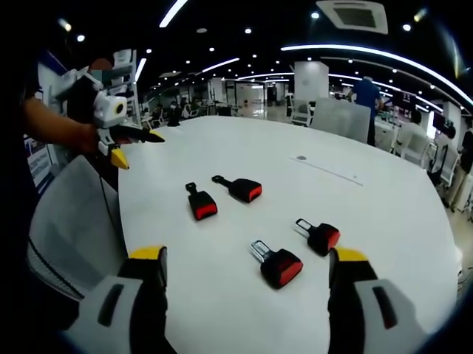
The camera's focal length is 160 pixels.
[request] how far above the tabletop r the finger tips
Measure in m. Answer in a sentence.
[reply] The drop is 0.102 metres.
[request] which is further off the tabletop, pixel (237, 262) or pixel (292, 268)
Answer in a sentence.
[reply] Pixel (292, 268) is higher.
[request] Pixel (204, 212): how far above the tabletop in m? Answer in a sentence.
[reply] Its height is 0.016 metres.
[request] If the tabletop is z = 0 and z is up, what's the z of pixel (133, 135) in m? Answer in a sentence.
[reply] Its height is 0.175 metres.
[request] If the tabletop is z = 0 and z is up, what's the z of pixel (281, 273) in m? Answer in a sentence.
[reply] Its height is 0.027 metres.
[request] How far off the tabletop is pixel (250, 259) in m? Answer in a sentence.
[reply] Its height is 0.000 metres.
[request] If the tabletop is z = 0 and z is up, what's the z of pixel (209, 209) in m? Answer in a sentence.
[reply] Its height is 0.020 metres.
